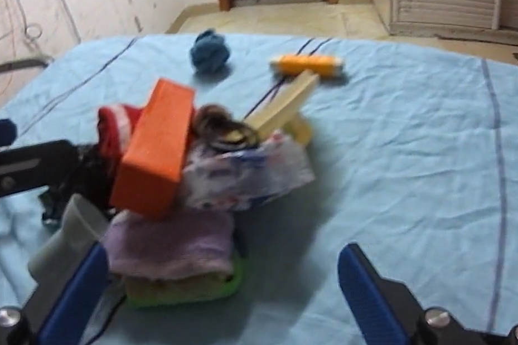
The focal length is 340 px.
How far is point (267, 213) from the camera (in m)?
0.173
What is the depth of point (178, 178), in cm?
13.3
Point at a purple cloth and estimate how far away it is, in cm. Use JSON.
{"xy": [187, 244], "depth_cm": 13.3}
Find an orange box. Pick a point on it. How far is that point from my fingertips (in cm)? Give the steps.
Where the fingertips would meet: at (224, 256), depth ≈ 12.9 cm
Orange box: at (149, 171), depth ≈ 12.7 cm
Ahead = object depth − fingertip depth = 12.7 − 12.9 = -0.2 cm
Right of the fingertips ≈ -2.8 cm
Down from the fingertips ≈ -3.3 cm
Distance = √(ahead² + right² + down²) = √((-0.2)² + (-2.8)² + (-3.3)²) = 4.3 cm
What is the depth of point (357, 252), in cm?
10.4
